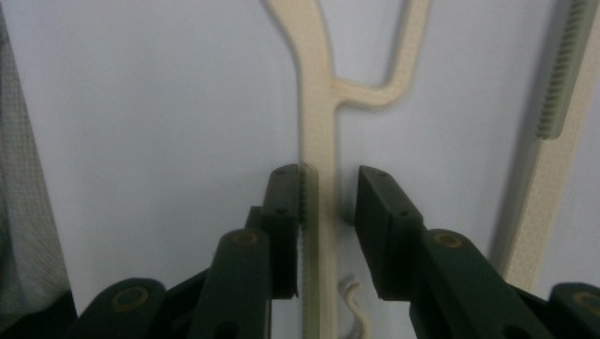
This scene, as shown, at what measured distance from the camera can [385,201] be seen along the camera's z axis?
0.238 ft

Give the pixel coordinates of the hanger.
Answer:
(316,106)

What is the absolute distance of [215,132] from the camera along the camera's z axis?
3.63 inches

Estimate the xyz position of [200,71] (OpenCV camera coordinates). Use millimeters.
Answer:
(-29, -29, 91)

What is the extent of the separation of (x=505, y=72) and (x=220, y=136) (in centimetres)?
9.4

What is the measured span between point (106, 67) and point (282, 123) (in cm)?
5.5

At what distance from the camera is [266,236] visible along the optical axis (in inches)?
2.60

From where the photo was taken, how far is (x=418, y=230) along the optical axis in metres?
0.067

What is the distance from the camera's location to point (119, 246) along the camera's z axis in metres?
0.096

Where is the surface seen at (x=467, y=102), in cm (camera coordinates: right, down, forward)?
(5.1, -2.1, 9.2)

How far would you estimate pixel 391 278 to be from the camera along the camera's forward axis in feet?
0.226

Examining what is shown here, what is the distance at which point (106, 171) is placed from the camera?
0.094 m

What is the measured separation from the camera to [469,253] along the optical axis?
6.1 centimetres
